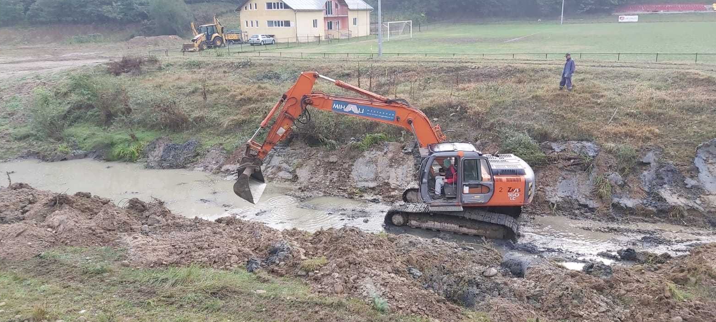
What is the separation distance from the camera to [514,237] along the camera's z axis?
10.9 metres

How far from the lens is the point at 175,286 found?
7.61 metres

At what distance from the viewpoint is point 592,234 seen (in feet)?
37.7

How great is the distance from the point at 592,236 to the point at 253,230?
7962 millimetres

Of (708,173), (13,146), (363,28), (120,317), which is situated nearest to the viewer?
(120,317)

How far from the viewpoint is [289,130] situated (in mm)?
12278

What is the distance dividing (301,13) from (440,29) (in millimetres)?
20361

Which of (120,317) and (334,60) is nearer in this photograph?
(120,317)

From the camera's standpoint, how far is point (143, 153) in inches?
705

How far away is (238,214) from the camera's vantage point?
42.9 ft

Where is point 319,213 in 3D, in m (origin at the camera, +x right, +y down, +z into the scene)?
(-1.05, 1.45, 13.13)

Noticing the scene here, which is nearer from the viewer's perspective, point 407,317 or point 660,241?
point 407,317

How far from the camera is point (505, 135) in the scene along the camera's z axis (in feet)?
49.1

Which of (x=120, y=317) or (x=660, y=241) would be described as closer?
(x=120, y=317)

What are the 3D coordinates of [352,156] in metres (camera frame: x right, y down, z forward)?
(-0.19, -0.16, 15.83)

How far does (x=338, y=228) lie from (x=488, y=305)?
5338 millimetres

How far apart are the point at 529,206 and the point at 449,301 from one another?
6423 mm

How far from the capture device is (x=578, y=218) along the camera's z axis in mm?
12277

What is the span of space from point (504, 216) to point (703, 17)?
63194 mm

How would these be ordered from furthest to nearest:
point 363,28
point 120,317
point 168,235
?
1. point 363,28
2. point 168,235
3. point 120,317

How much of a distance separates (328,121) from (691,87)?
13073mm

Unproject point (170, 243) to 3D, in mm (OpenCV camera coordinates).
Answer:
(-3689, 1630, 9401)

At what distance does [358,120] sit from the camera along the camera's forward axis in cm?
1711
